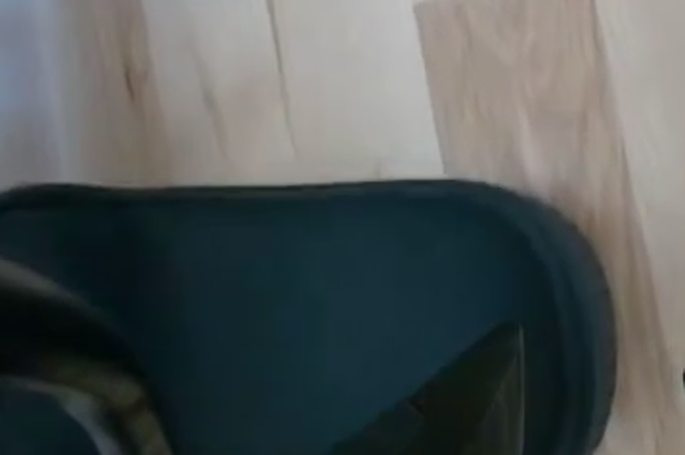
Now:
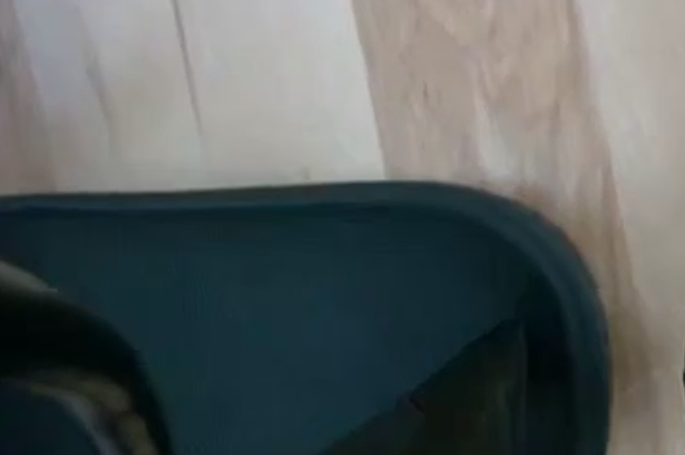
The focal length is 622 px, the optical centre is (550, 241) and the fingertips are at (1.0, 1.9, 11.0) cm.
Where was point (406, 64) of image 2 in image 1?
[461, 81]
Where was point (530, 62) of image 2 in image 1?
[564, 79]
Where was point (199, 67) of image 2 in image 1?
[293, 86]
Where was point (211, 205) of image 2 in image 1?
[301, 194]
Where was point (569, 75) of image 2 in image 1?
[595, 90]
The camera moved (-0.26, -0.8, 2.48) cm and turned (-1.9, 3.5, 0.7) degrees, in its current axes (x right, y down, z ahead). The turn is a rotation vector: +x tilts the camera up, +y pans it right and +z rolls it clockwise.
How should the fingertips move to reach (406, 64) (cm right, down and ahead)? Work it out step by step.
Same point in image 1: (461, 81)
Lens distortion: small
Without the rotation = (461, 81) rotated by (1.9, -3.5, -0.7) degrees = (419, 58)
Shift in x = 419 − 406 = 13 px
Pixels from centre = 419 − 550 = -131 px
Depth = (focal length × move right − pixels from centre × move ahead) ÷ shift = (622 × (-0.26) − (-131) × 2.48) ÷ 13 = (-161.72 − (-324.88)) ÷ 13 = 163.16 ÷ 13 = 12.6 cm
Right of the camera = (x − centre x) × depth ÷ focal length = (406 − 550) × 12.6 ÷ 622 = -2.9 cm
Down from the camera = (y − centre y) × depth ÷ focal length = (64 − 241) × 12.6 ÷ 622 = -3.6 cm
From the fingertips = (right, down, depth) − fingertips = (-2.9, -3.6, 12.6) − (1.0, 1.9, 11.0) = (-3.9, -5.5, 1.6) cm
Between the fingers? no
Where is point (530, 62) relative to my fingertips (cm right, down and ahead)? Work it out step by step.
Same point in image 1: (564, 79)
Lens distortion: small
Without the rotation = (564, 79) rotated by (1.9, -3.5, -0.7) degrees = (524, 57)
Shift in x = 524 − 530 = -6 px, too small to triangulate
Depth by eye ≈ 12.0 cm
Right of the camera = (x − centre x) × depth ÷ focal length = (530 − 550) × 12.0 ÷ 622 = -0.4 cm
Down from the camera = (y − centre y) × depth ÷ focal length = (62 − 241) × 12.0 ÷ 622 = -3.5 cm
From the fingertips = (right, down, depth) − fingertips = (-0.4, -3.5, 12.0) − (1.0, 1.9, 11.0) = (-1.4, -5.4, 1.0) cm
Between the fingers? no
